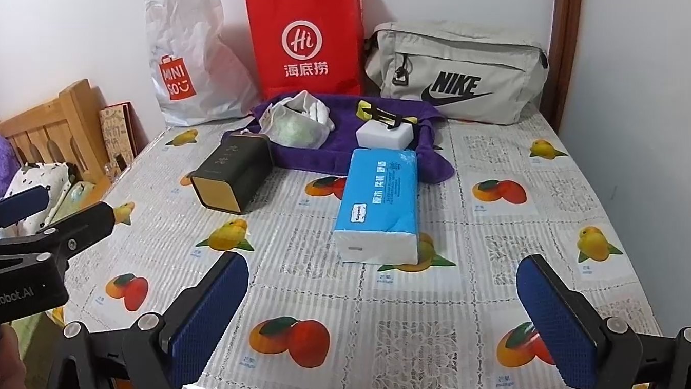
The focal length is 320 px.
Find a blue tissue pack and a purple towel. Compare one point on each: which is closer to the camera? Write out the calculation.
Blue tissue pack: pixel (375, 228), depth ≈ 32.7 cm
Purple towel: pixel (331, 159), depth ≈ 48.2 cm
Comparison: 32.7 < 48.2
Answer: blue tissue pack
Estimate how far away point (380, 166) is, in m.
0.41
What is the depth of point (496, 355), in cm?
25.1
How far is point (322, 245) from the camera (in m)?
0.38
